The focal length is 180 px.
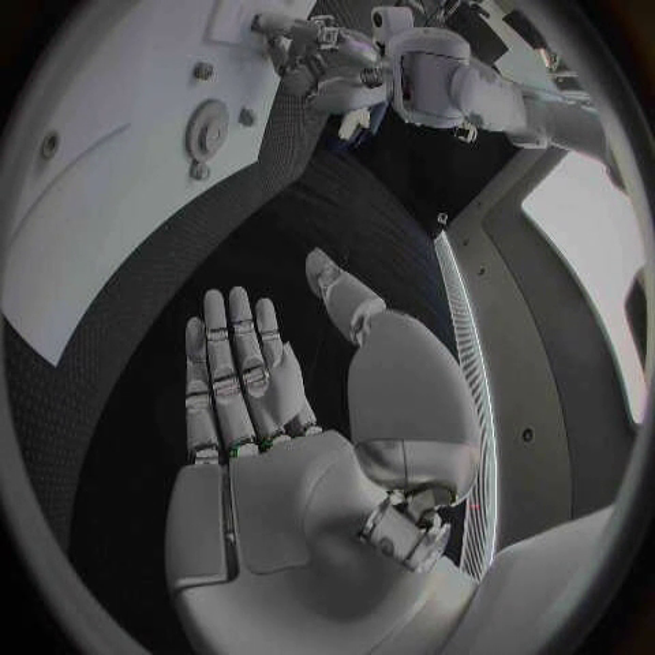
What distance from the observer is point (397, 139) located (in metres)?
1.848

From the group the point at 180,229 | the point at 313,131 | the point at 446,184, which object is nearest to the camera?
the point at 180,229

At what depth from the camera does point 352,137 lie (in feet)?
4.593

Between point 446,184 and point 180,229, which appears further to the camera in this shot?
point 446,184

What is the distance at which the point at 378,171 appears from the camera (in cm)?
214.6

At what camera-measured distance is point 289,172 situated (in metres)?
0.510

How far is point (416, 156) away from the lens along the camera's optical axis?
1.923 metres

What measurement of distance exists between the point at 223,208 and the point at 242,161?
0.077 metres

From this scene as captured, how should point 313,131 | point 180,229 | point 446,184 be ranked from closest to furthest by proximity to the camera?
point 180,229
point 313,131
point 446,184

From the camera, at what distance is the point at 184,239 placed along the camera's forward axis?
22.4cm

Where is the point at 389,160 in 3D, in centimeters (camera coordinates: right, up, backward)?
(94.1, 186.5, -205.8)

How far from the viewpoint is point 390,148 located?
6.400 ft

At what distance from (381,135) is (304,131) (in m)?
2.332

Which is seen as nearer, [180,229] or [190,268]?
[180,229]

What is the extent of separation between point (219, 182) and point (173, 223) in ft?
0.299

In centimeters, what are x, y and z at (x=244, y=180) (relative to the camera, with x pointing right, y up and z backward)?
(-15.1, 23.1, -29.9)

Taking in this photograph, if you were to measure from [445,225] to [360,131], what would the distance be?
181.7 centimetres

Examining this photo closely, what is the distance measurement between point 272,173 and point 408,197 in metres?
2.535

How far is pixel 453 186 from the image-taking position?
1.979 meters

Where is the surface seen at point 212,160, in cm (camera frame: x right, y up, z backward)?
(-14.7, 18.0, -18.1)

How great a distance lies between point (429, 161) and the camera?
1907mm

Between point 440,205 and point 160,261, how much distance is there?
10.410ft

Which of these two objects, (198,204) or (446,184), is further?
(446,184)
